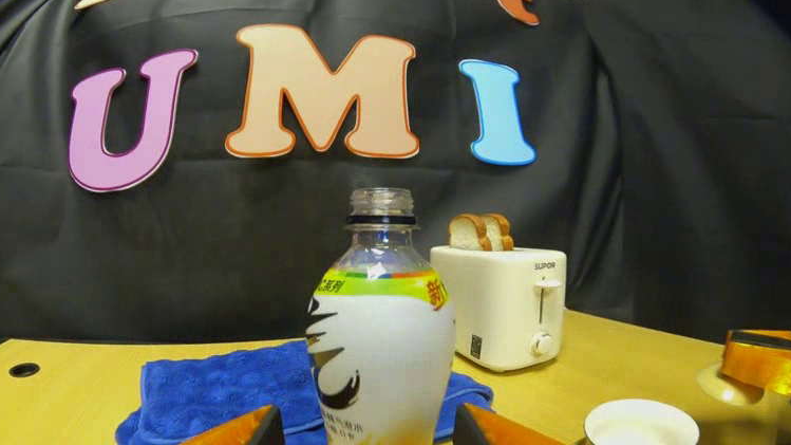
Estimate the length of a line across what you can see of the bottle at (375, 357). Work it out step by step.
Actual size ≈ 5.6 cm
Opposite edges: (311, 357), (452, 357)
Size in pixels = 452 - 311 = 141 px
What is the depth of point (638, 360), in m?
0.366
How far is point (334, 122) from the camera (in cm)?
59.4
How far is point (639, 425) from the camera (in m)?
0.156
